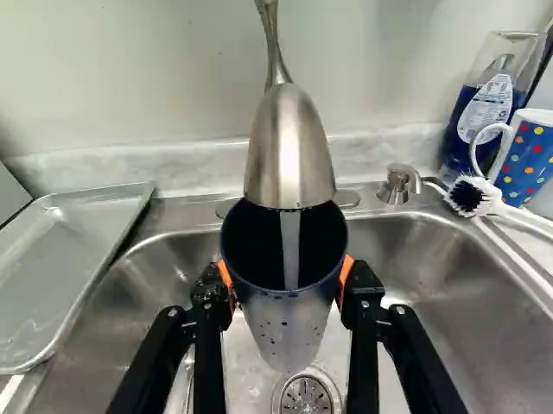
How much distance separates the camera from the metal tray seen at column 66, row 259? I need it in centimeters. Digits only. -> 30.8
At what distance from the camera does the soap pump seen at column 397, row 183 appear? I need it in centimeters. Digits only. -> 35.6
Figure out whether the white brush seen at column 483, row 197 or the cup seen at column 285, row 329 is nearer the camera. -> cup
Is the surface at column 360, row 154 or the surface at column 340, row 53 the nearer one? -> surface at column 340, row 53
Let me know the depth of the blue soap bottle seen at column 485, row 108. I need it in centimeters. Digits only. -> 32.5
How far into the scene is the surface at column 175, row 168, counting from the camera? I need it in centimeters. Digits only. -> 40.4
